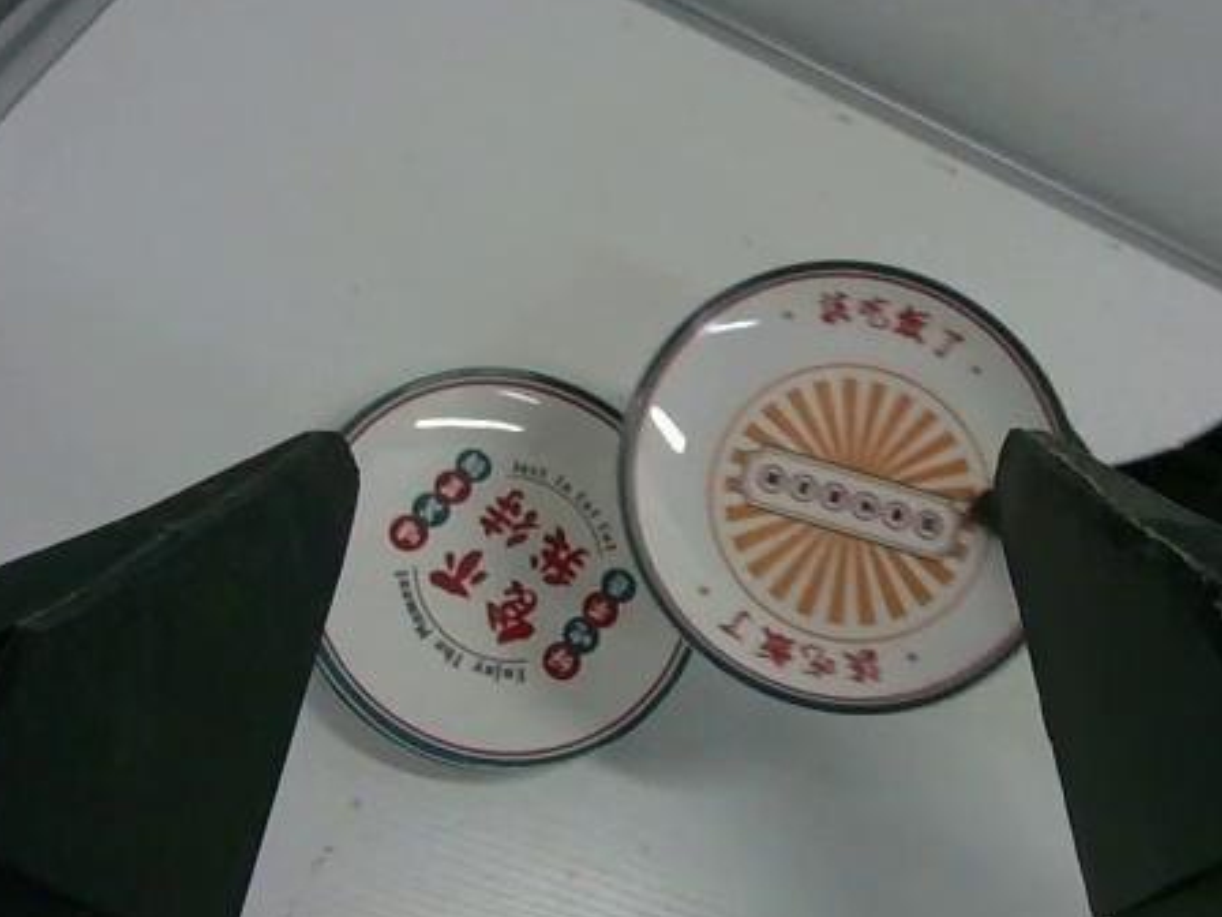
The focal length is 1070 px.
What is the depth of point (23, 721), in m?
0.079
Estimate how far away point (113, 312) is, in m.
0.460
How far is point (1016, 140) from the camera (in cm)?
82.5
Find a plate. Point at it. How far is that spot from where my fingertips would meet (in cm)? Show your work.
Where the fingertips would meet: at (668, 454), depth ≈ 14.9 cm
Plate: at (495, 637), depth ≈ 45.2 cm
Ahead = object depth - fingertip depth = 45.2 - 14.9 = 30.3 cm
Right of the fingertips ≈ -8.6 cm
Down from the fingertips ≈ 11.1 cm
Total distance = sqrt(ahead^2 + right^2 + down^2) = sqrt(30.3^2 + (-8.6)^2 + 11.1^2) = 33.4 cm
